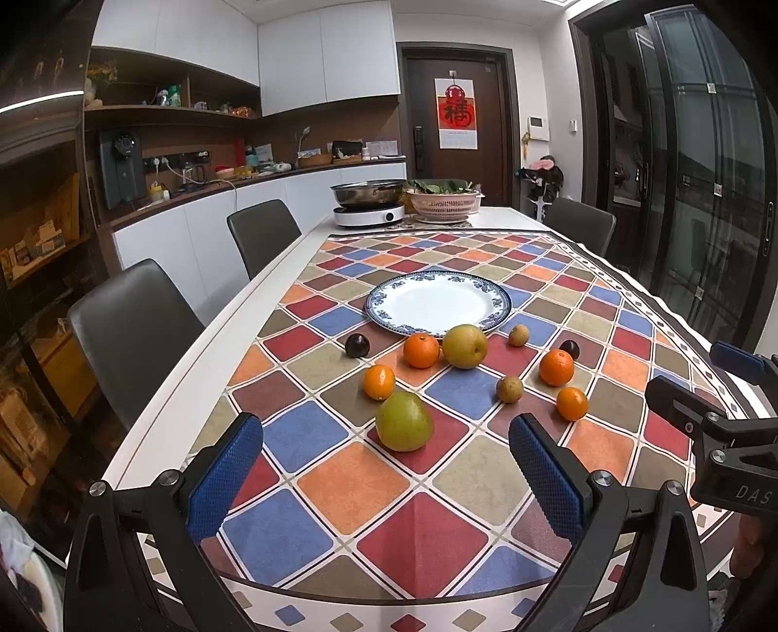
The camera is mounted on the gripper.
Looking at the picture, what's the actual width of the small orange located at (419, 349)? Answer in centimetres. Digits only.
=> 3.9
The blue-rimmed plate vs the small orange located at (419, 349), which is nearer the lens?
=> small orange
